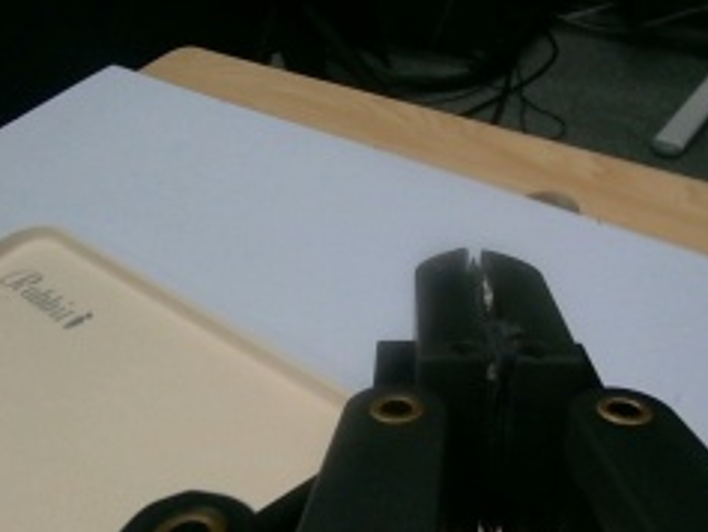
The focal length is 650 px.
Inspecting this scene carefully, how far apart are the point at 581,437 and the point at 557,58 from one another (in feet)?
6.416

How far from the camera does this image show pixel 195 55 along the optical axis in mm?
800

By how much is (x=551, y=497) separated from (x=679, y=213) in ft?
1.438

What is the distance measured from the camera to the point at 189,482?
357 mm

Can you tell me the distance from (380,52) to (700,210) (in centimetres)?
134.6

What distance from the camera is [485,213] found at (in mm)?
470

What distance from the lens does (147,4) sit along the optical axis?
1319mm

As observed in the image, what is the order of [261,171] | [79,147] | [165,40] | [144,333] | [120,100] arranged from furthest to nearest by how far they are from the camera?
[165,40] > [120,100] > [79,147] > [261,171] > [144,333]

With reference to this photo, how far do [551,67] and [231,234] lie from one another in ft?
5.073

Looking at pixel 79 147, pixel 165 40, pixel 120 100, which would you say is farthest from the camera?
pixel 165 40

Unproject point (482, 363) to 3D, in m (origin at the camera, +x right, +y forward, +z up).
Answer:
(0.016, 0.081, -0.012)

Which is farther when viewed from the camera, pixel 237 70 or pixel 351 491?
pixel 237 70

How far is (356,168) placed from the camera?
0.540 metres

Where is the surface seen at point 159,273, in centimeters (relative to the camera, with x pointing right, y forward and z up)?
(-14.2, 49.1, -0.6)

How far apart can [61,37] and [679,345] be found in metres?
1.188

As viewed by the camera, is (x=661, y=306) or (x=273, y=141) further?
(x=273, y=141)

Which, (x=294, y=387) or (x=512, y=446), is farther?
(x=294, y=387)

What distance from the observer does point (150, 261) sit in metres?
0.502

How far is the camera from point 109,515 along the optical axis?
352 mm

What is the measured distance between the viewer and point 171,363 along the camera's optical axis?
0.423 m

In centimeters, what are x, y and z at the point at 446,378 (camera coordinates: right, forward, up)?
(1.2, 8.2, -1.4)

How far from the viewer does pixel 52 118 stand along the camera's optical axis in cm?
70.7
